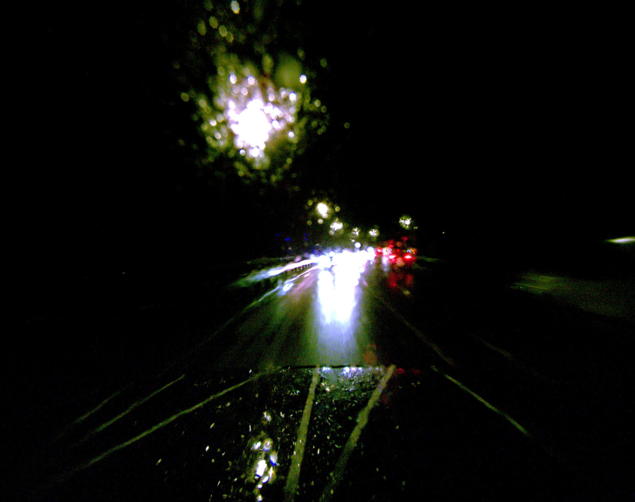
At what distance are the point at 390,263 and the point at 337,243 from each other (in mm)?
4707

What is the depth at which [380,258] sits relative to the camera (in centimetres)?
3215

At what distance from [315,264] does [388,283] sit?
15.3m

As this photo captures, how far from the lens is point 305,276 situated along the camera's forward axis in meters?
15.0

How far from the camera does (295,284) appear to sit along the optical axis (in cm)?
1100

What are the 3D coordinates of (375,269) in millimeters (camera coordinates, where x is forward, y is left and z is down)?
(18534, -4708, 1315)

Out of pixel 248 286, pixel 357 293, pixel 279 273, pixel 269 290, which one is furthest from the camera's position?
pixel 279 273

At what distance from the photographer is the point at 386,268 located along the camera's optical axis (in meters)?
18.7

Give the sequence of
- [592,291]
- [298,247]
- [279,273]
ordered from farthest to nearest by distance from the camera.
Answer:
[298,247], [279,273], [592,291]

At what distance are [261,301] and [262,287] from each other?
2.35m

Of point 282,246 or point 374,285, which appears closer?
point 374,285

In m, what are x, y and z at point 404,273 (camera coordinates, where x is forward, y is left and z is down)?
(15.85, -6.12, 1.44)

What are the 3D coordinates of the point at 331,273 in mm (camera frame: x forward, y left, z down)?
(16166, -913, 1430)

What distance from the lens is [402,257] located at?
15981 mm

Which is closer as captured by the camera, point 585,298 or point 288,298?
point 585,298

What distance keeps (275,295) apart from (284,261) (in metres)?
14.6

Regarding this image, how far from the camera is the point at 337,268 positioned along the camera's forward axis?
62.2ft

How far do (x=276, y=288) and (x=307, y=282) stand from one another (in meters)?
2.52

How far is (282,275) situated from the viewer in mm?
13524

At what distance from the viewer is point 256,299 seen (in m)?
7.66

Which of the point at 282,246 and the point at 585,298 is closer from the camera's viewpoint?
the point at 585,298

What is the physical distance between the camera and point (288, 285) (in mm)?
10981

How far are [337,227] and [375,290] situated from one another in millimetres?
53752
